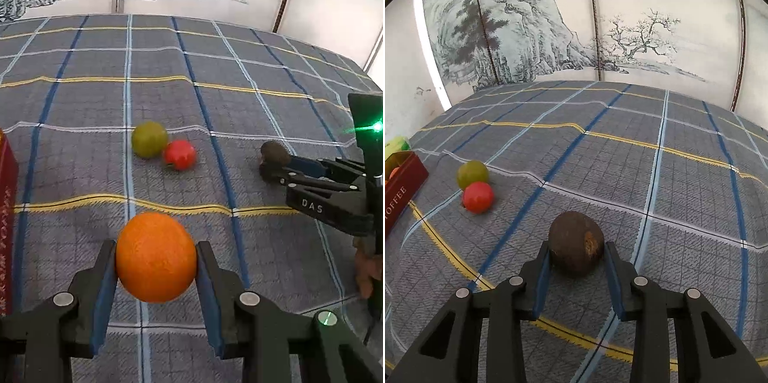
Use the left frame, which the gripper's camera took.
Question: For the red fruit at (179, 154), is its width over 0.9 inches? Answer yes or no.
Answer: yes

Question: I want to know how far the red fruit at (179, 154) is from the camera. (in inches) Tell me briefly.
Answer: 10.1 inches from the camera.

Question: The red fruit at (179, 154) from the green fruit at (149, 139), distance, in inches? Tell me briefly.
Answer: About 1.3 inches, straight-line.

